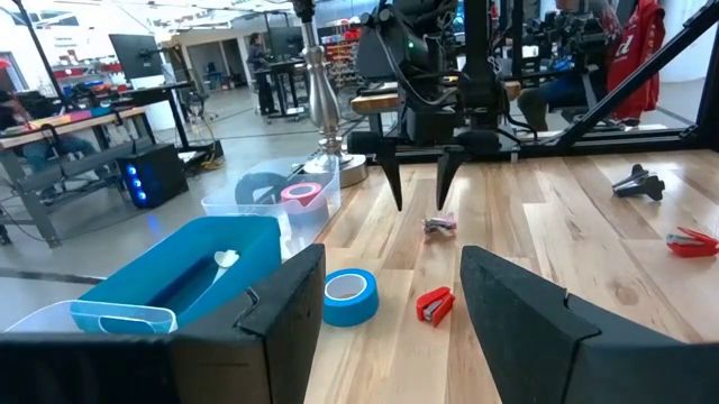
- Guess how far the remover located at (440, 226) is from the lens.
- roughly 49.0 centimeters
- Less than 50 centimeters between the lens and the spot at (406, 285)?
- yep
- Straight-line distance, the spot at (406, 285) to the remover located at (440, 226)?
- roughly 12.2 centimeters
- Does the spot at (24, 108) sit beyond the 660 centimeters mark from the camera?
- nope
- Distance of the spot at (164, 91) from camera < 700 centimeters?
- yep
